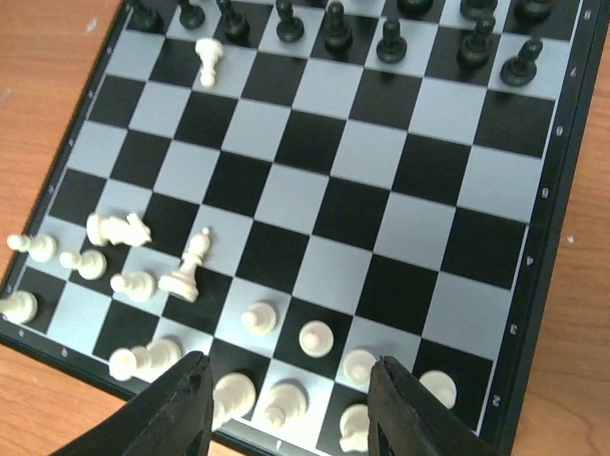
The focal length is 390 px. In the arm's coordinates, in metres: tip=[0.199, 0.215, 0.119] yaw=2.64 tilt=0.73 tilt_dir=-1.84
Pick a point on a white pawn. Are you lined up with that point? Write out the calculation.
White pawn: pixel (41, 247)
Spot straight below the gripper: (336, 349)
Error right in the picture: about -0.164 m
Error up in the picture: about 0.054 m
Picture right, in the arm's axes = (cos(yaw), sin(yaw)) = (cos(2.64), sin(2.64)) = (-0.877, 0.481)
Picture up, in the arm's axes = (-sin(yaw), cos(yaw)) = (-0.481, -0.877)
Move = error right * picture right + error up * picture up = -0.164 * (-0.877, 0.481) + 0.054 * (-0.481, -0.877) = (0.118, -0.126) m
New position = tip + move = (0.199, 0.215) + (0.118, -0.126) = (0.317, 0.089) m
Length of the move = sqrt(0.118^2 + (-0.126)^2) = 0.173 m
Lined up (within 0.02 m)? 0.173 >= 0.02, so no
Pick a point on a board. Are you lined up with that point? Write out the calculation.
Board: pixel (382, 200)
Spot straight below the gripper: (336, 349)
Error right in the picture: about 0.025 m
Error up in the picture: about 0.071 m
Picture right, in the arm's axes = (cos(yaw), sin(yaw)) = (cos(2.64), sin(2.64)) = (-0.877, 0.481)
Picture up, in the arm's axes = (-sin(yaw), cos(yaw)) = (-0.481, -0.877)
Move = error right * picture right + error up * picture up = 0.025 * (-0.877, 0.481) + 0.071 * (-0.481, -0.877) = (-0.056, -0.050) m
New position = tip + move = (0.199, 0.215) + (-0.056, -0.050) = (0.143, 0.165) m
Length of the move = sqrt((-0.056)^2 + (-0.050)^2) = 0.075 m
Lined up (within 0.02 m)? 0.075 >= 0.02, so no
